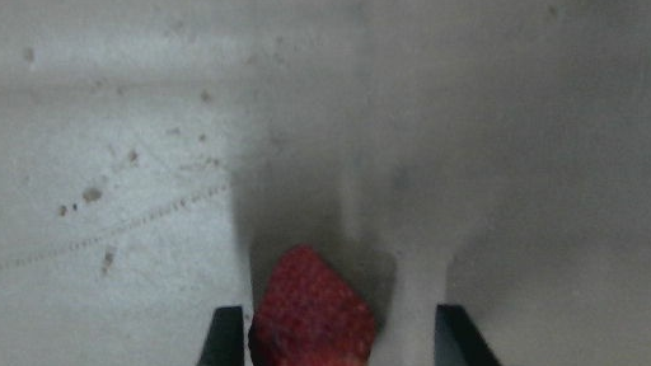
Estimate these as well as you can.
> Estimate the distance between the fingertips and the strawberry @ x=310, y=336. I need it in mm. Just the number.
28
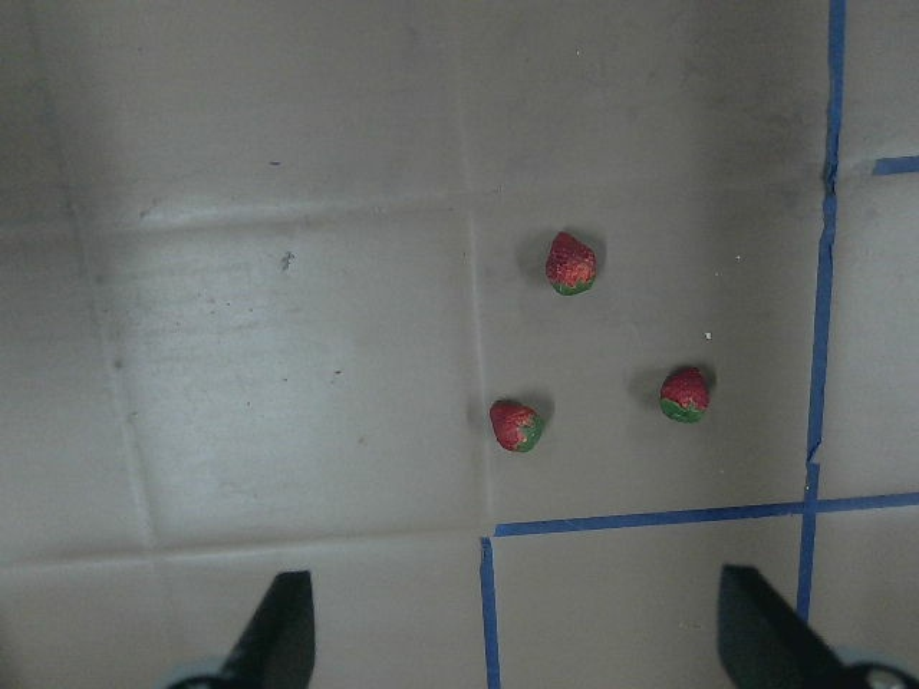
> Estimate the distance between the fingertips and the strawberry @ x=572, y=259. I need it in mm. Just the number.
278
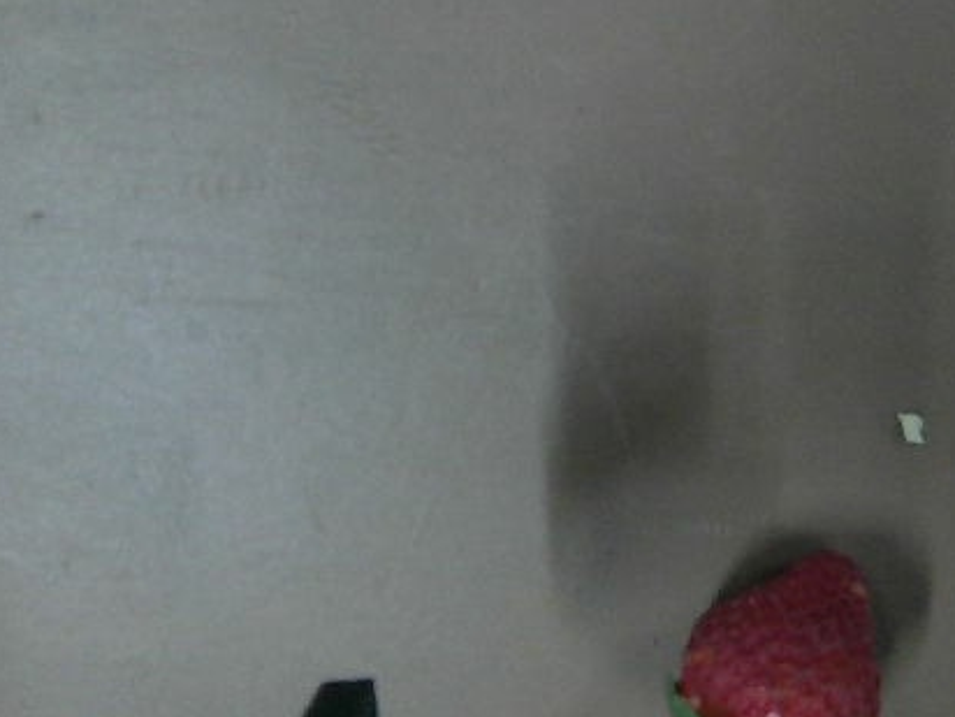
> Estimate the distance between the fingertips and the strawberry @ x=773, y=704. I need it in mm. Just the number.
11
